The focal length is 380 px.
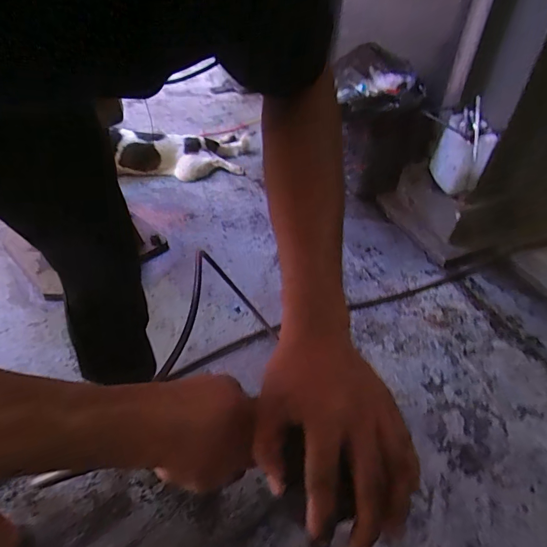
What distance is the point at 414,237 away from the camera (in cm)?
124.6

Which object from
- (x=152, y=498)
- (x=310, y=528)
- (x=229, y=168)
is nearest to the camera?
(x=310, y=528)

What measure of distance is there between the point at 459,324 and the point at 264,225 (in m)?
0.659

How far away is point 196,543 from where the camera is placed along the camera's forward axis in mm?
657

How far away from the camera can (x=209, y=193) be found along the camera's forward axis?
1.431 meters

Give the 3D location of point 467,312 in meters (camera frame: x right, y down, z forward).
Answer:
(0.522, 0.105, 1.022)

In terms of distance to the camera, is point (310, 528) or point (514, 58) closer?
point (310, 528)

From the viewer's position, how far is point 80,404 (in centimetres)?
23.8

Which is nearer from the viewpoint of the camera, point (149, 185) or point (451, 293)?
point (451, 293)

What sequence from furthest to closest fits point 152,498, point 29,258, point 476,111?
point 29,258 > point 476,111 > point 152,498

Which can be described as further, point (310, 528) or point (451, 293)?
point (451, 293)

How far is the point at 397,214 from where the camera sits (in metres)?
1.307

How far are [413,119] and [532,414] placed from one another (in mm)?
876

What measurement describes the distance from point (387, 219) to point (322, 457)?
116.9 cm

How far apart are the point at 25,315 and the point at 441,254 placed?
1202 mm

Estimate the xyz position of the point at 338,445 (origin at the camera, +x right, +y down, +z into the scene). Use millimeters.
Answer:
(42, 111, 244)

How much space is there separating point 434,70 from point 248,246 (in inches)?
29.88

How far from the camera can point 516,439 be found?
0.803 metres

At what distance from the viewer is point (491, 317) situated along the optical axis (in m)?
1.030

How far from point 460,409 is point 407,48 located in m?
1.045

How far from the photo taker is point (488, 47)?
1.008 metres

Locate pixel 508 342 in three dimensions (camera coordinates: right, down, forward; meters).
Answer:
(0.602, 0.177, 0.972)

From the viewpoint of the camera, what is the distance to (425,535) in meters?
0.667
